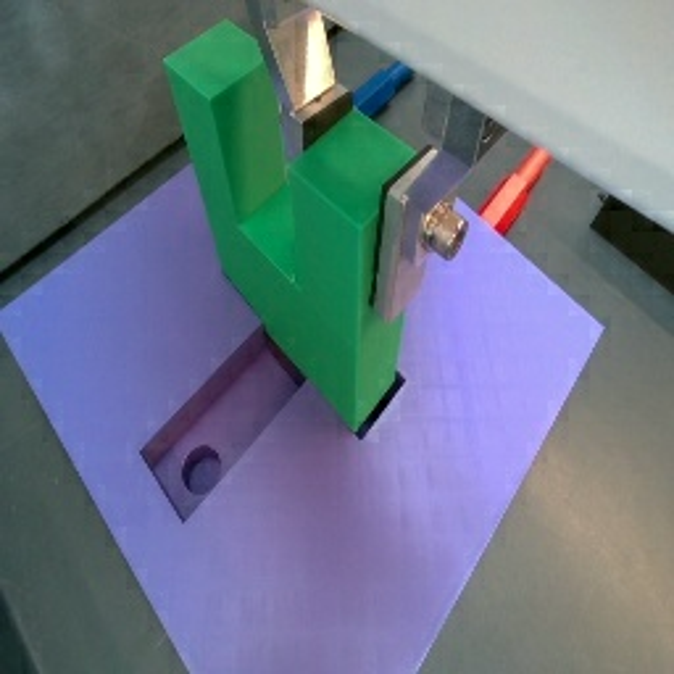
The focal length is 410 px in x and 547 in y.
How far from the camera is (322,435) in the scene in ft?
0.636

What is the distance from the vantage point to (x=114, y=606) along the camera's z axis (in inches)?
8.22

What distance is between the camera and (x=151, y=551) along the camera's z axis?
0.558 ft

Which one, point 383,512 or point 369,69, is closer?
point 383,512

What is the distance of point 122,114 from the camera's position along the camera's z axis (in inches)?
12.14

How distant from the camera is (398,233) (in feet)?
0.371

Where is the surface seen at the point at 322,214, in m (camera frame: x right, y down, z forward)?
(-0.002, -0.028, 0.124)

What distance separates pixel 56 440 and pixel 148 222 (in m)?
0.111

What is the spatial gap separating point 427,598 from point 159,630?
0.135 m

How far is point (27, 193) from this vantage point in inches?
11.07

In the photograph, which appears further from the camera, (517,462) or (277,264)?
(517,462)

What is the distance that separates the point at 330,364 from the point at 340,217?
0.215 ft

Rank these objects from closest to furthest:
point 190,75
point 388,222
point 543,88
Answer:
1. point 543,88
2. point 388,222
3. point 190,75

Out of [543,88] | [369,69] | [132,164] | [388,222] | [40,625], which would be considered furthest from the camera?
[369,69]

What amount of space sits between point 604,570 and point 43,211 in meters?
0.395

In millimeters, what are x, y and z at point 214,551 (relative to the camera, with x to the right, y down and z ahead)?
(-48, 66, 172)

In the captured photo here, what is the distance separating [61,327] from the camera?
208mm

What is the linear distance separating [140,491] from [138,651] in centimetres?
7.1

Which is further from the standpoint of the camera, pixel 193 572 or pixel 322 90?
pixel 193 572

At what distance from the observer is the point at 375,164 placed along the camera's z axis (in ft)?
0.408

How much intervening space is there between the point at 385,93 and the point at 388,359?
245 millimetres

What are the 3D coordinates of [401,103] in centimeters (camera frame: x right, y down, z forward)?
(6.6, -16.1, 37.4)

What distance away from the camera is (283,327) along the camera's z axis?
0.641ft
